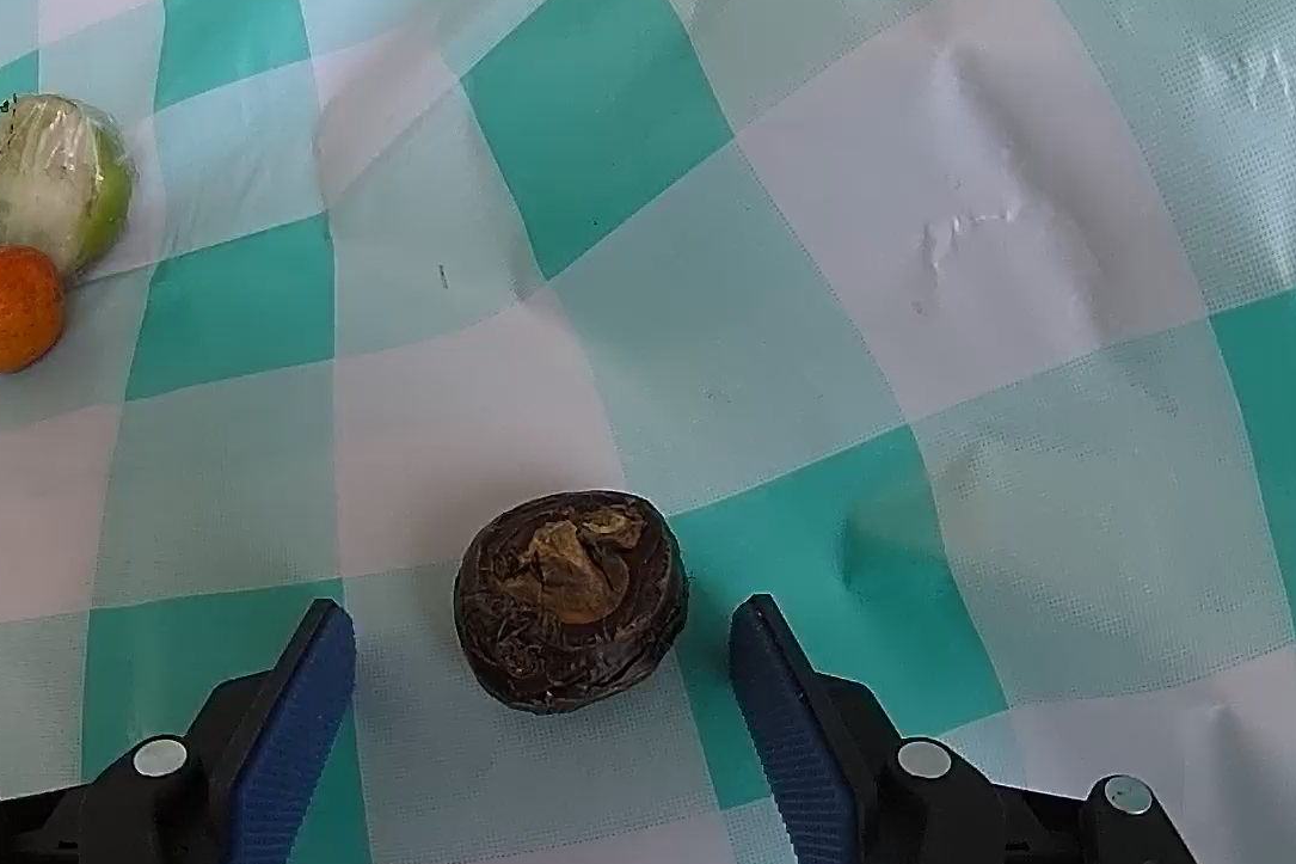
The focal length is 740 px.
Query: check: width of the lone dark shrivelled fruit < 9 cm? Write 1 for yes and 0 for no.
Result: 1
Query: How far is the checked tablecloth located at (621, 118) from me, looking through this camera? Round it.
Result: 13 cm
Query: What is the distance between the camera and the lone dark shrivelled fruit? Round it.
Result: 11 cm
